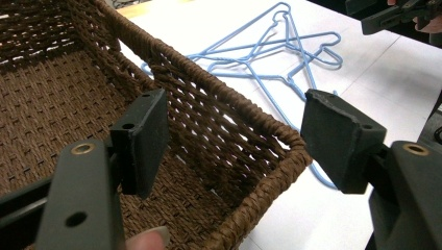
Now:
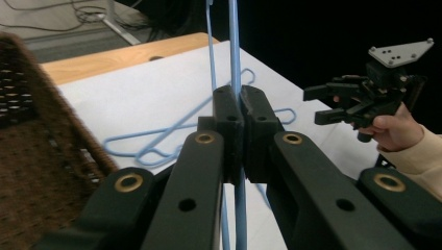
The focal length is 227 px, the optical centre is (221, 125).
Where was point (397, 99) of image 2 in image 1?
out of view
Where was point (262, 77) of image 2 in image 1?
[298, 9]
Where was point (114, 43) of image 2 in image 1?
hidden
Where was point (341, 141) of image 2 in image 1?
[399, 58]
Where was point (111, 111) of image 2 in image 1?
hidden
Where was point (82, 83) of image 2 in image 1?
hidden
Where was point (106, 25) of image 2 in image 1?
hidden
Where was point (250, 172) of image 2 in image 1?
on the gripper
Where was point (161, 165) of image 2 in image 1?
hidden
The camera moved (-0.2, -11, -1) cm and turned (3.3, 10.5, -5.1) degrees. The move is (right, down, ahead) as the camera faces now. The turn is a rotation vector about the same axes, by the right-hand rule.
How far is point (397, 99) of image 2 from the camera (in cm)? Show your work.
In image 1: out of view, so can't triangulate
Depth by eye ≈ 32.7 cm
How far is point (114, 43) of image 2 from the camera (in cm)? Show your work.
In image 1: hidden, so can't triangulate
Depth by eye ≈ 168.1 cm
